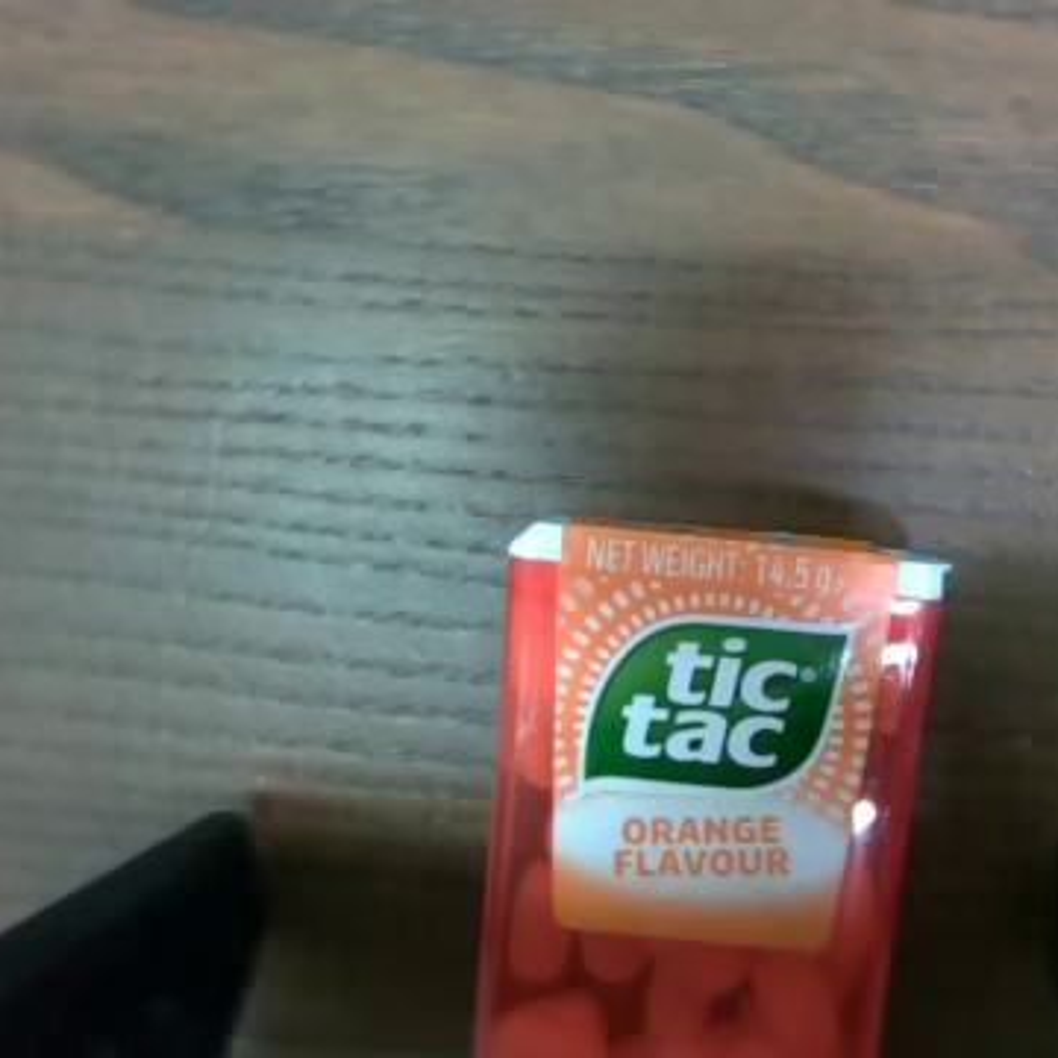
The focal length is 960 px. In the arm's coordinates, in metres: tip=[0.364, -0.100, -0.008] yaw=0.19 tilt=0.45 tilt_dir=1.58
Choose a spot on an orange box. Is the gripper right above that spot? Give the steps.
Orange box: pixel (715, 794)
Spot straight below the gripper: (637, 884)
Gap right in the picture ≈ 0.006 m
Gap up in the picture ≈ 0.014 m
Picture right, in the arm's axes = (cos(yaw), sin(yaw)) = (cos(0.19), sin(0.19)) = (0.982, 0.189)
Picture up, in the arm's axes = (-sin(yaw), cos(yaw)) = (-0.189, 0.982)
Move = gap right · picture right + gap up · picture up = 0.006 · (0.982, 0.189) + 0.014 · (-0.189, 0.982) = (0.003, 0.015) m
Target = tip + move = (0.364, -0.100) + (0.003, 0.015) = (0.367, -0.085) m
Distance to move = √(0.003² + 0.015²) = 0.015 m
Lined up (within 0.02 m)? 0.015 < 0.02, so yes
